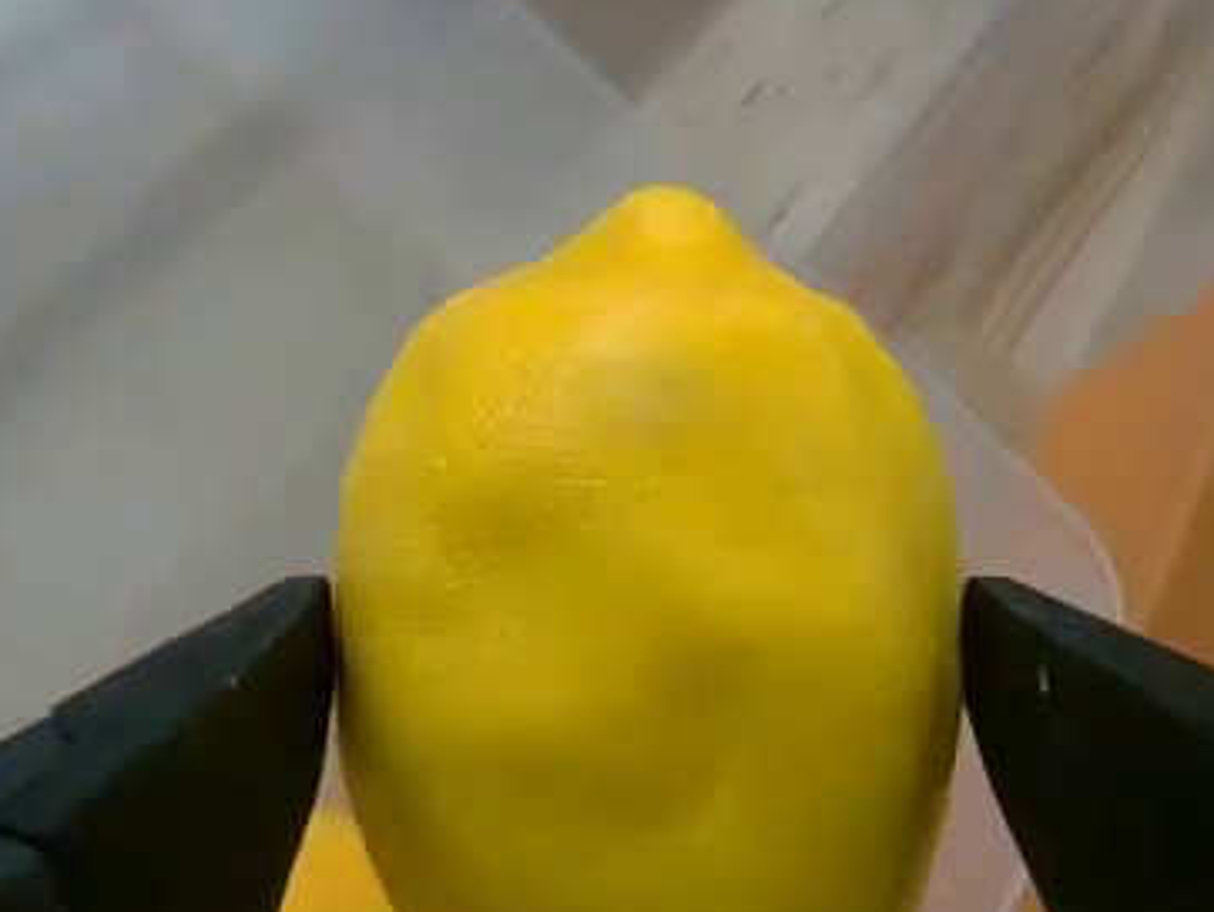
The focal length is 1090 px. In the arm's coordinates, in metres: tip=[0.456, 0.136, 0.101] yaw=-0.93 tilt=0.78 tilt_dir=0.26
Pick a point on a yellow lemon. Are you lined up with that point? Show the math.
Yellow lemon: pixel (648, 605)
Where the gripper would land if lowered vertically: (660, 634)
Error right in the picture: about -0.009 m
Error up in the picture: about -0.002 m
Picture right, in the arm's axes = (cos(yaw), sin(yaw)) = (cos(-0.93), sin(-0.93)) = (0.598, -0.802)
Picture up, in the arm's axes = (-sin(yaw), cos(yaw)) = (0.802, 0.598)
Move = error right * picture right + error up * picture up = -0.009 * (0.598, -0.802) + (-0.002) * (0.802, 0.598) = (-0.007, 0.006) m
Goal = tip + move = (0.456, 0.136) + (-0.007, 0.006) = (0.449, 0.142) m
Length of the move = sqrt((-0.007)^2 + 0.006^2) = 0.009 m
Lined up (within 0.02 m)? 0.009 < 0.02, so yes
